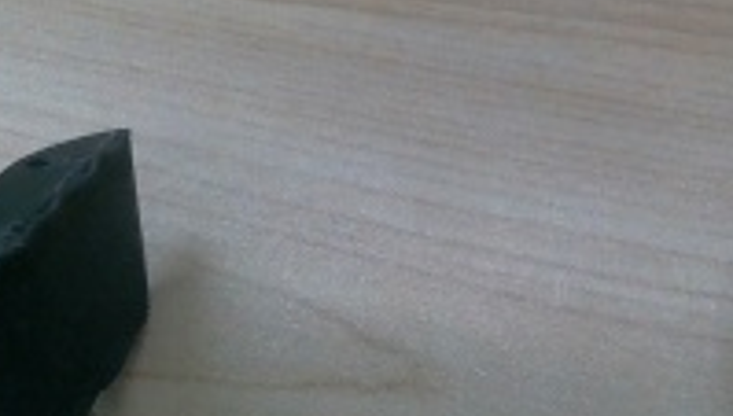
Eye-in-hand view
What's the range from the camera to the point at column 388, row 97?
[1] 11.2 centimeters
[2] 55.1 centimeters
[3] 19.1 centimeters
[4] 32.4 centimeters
1
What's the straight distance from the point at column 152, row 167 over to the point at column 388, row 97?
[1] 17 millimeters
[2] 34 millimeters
2
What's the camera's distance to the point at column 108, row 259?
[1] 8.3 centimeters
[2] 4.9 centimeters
1
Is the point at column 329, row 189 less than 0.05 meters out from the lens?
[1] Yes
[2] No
2
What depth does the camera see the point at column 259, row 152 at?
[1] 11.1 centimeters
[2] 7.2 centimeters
1
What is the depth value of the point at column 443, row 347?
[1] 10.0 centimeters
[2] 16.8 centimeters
1
